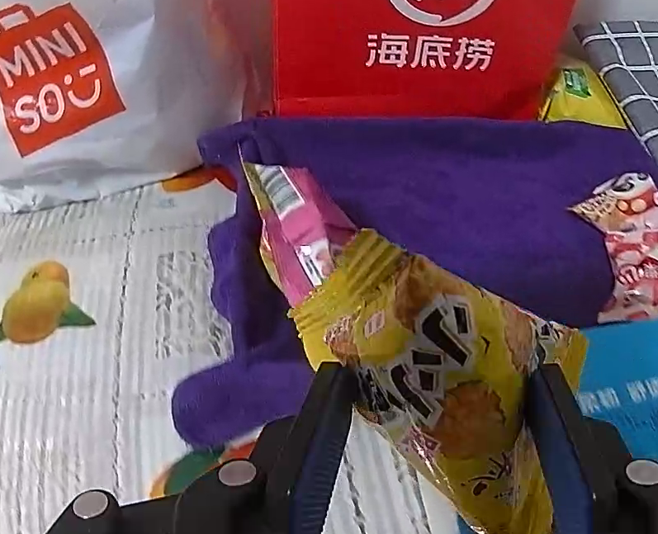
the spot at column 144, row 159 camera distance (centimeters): 34.8
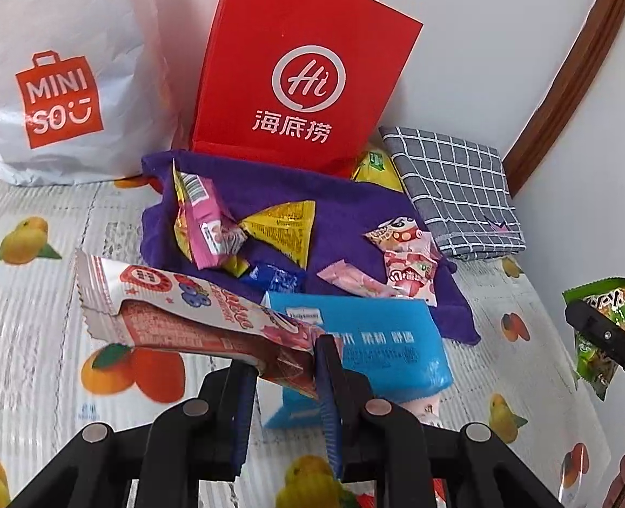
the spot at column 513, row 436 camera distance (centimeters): 28.9
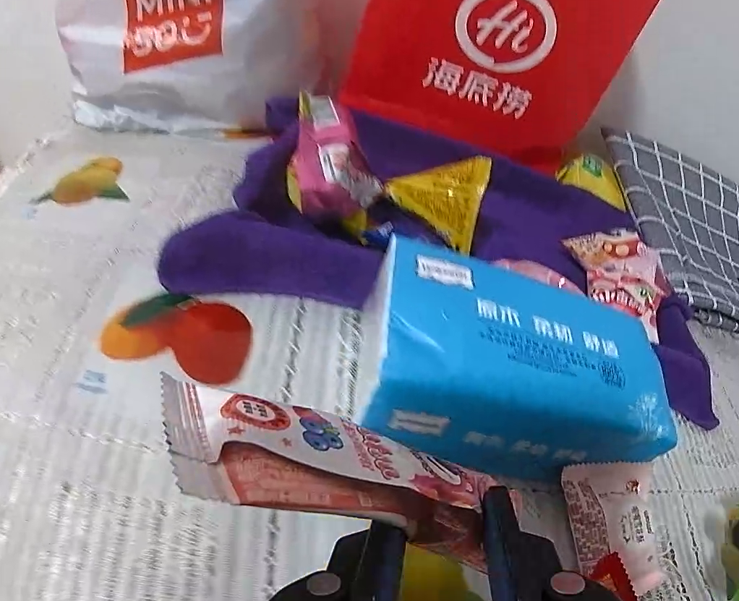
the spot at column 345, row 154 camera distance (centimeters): 24.2
